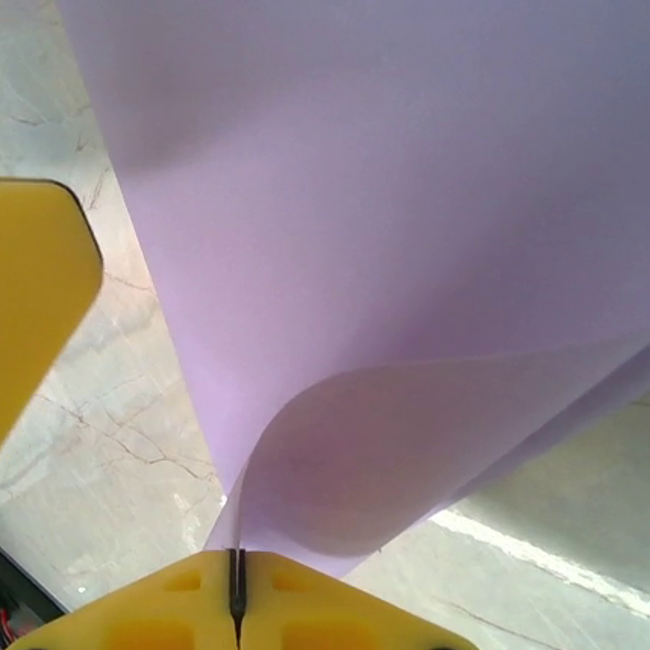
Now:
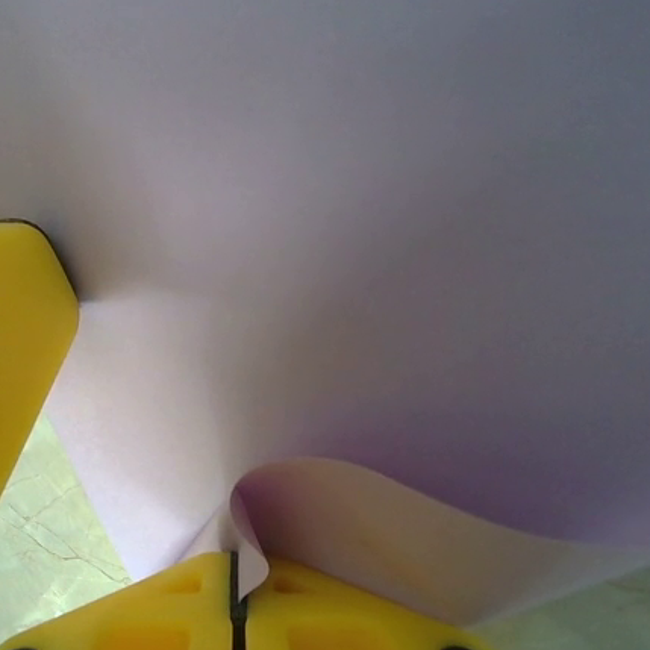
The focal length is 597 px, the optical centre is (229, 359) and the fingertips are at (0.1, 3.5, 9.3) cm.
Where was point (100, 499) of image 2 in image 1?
[198, 394]
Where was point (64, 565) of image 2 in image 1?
[148, 470]
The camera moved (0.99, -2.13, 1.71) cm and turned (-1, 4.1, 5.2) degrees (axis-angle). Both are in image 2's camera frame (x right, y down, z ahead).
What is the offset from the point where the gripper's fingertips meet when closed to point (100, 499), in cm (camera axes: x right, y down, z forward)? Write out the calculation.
Match in image 1: (198, 394)
Lens distortion: small
Corrected for the turn = (198, 394) rotated by (1, -4.1, -5.2) degrees = (158, 388)
Parallax in y = 388 − 499 = -111 px
Pixels from centre = 388 − 359 = 29 px
Depth = (focal length × move down − pixels from centre × move ahead) ÷ parallax = (597 × (-2.13) − 29 × 1.71) ÷ (-111) = (-1271.61 − 49.59) ÷ (-111) = -1321.2 ÷ (-111) = 11.9 cm
Right of the camera = (x − centre x) × depth ÷ focal length = (100 − 229) × 11.9 ÷ 597 = -2.6 cm
Down from the camera = (y − centre y) × depth ÷ focal length = (499 − 359) × 11.9 ÷ 597 = 2.8 cm
From the fingertips = (right, down, depth) − fingertips = (-2.6, 2.8, 11.9) − (0.1, 3.5, 9.3) = (-2.7, -0.7, 2.6) cm
If I closed now, would that point be between the fingertips? no
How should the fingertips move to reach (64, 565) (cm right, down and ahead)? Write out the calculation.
Match in image 1: (148, 470)
Lens distortion: small
Corrected for the turn = (148, 470) rotated by (1, -4.1, -5.2) degrees = (114, 469)
Parallax in y = 469 − 565 = -96 px
Pixels from centre = 469 − 359 = 110 px
Depth = (focal length × move down − pixels from centre × move ahead) ÷ parallax = (597 × (-2.13) − 110 × 1.71) ÷ (-96) = (-1271.61 − 188.1) ÷ (-96) = -1459.71 ÷ (-96) = 15.2 cm
Right of the camera = (x − centre x) × depth ÷ focal length = (64 − 229) × 15.2 ÷ 597 = -4.2 cm
Down from the camera = (y − centre y) × depth ÷ focal length = (565 − 359) × 15.2 ÷ 597 = 5.2 cm
From the fingertips = (right, down, depth) − fingertips = (-4.2, 5.2, 15.2) − (0.1, 3.5, 9.3) = (-4.3, 1.7, 5.9) cm
If I closed now, would that point be between the fingertips? no
